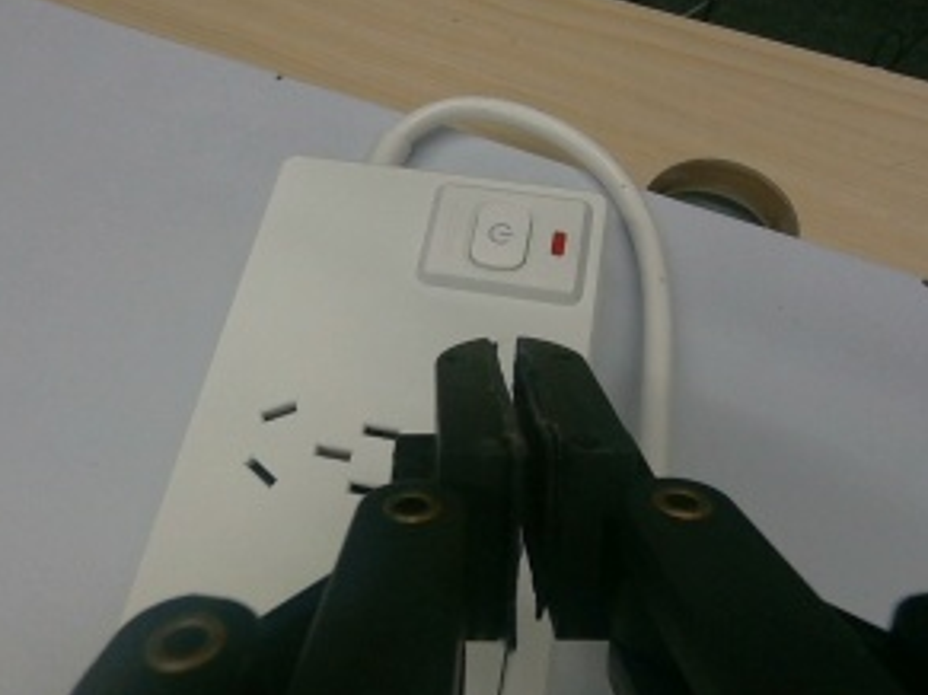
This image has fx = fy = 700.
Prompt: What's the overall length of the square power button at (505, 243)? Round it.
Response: 4 cm.

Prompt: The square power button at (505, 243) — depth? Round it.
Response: 16 cm.

